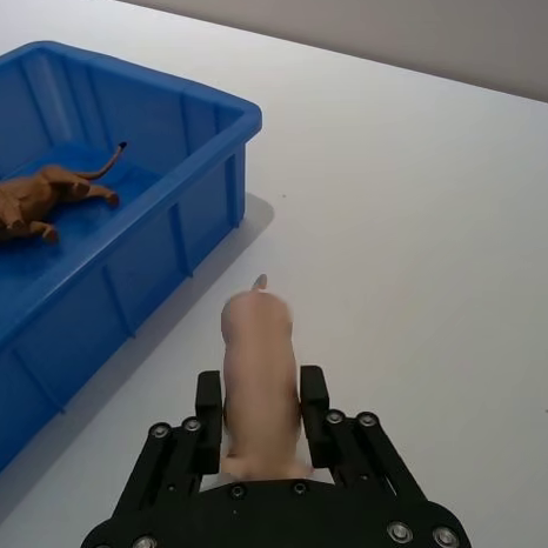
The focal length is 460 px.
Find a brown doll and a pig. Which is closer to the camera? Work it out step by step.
Brown doll: pixel (9, 205), depth ≈ 25.7 cm
Pig: pixel (259, 347), depth ≈ 17.3 cm
Depths: 17.3 < 25.7
Closer to the camera: pig
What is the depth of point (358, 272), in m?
0.262
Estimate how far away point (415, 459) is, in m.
0.193
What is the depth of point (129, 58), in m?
0.448
